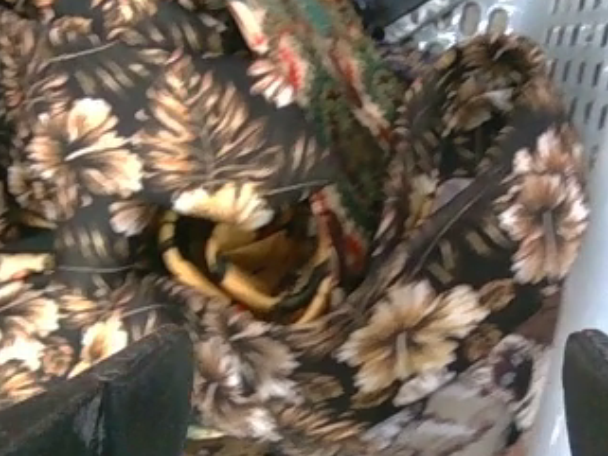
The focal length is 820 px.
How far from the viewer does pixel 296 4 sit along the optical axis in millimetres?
204

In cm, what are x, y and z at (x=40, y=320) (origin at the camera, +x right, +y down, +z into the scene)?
(-6.3, 2.3, 21.0)

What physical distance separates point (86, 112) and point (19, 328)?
0.064 metres

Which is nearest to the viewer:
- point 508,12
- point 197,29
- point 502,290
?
point 502,290

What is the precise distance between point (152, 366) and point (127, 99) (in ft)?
0.225

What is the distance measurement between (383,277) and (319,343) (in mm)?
19

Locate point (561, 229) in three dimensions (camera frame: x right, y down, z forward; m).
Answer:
(0.055, 0.000, 0.170)

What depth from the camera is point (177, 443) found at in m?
0.145

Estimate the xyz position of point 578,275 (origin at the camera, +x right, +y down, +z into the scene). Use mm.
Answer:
(66, 11, 191)

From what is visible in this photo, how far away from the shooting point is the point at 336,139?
19.3 cm

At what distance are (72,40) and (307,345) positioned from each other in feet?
0.264

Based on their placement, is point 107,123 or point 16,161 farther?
point 16,161

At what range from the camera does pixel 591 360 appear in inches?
4.86

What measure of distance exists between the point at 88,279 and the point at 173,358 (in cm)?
5.9

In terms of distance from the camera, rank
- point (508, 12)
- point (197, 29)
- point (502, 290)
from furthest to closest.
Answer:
point (508, 12) → point (197, 29) → point (502, 290)

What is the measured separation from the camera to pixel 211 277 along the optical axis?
0.194 metres

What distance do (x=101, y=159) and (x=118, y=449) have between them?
0.082 metres

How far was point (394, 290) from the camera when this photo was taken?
0.543 feet

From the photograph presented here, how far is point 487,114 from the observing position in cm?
18.5

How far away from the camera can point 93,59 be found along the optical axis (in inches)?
7.04

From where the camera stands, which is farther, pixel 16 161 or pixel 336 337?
pixel 16 161

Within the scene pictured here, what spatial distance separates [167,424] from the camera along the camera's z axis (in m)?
0.141

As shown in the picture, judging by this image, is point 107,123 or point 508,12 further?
point 508,12
